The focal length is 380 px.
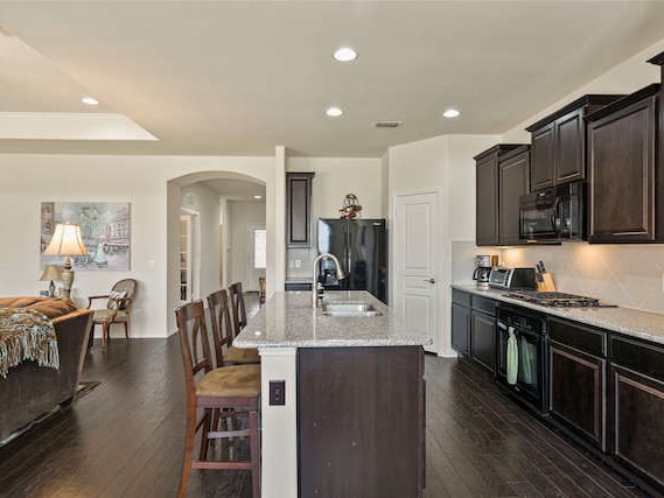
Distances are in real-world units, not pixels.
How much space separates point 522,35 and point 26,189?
645cm

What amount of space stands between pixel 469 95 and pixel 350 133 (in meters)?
1.51

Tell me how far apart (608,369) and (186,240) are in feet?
24.0

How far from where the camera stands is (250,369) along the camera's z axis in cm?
221

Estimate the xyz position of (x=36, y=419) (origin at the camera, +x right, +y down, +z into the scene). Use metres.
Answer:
(-2.26, 1.31, 2.91)

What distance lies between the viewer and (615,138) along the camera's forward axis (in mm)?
2481

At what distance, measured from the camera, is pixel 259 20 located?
2.28 metres

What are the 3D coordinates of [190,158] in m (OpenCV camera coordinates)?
(-2.11, -1.36, 5.68)

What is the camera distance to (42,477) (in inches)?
86.7

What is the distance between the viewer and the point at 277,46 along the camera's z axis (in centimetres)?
258

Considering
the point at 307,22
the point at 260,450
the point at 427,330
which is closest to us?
the point at 260,450

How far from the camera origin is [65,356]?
3.05m

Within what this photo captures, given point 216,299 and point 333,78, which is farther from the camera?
point 333,78

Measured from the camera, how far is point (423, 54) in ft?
8.87

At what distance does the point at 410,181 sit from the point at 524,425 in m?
3.09

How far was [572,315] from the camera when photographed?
99.0 inches

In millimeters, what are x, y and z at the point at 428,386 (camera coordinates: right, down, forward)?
(927, 1317, 3634)

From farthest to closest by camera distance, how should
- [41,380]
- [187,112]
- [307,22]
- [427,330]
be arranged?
[427,330] > [187,112] > [41,380] > [307,22]

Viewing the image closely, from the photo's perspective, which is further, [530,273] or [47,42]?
[530,273]

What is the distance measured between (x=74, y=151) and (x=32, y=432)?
12.9 feet

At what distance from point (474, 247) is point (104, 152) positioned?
5.21 meters

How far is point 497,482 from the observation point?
2.15 m
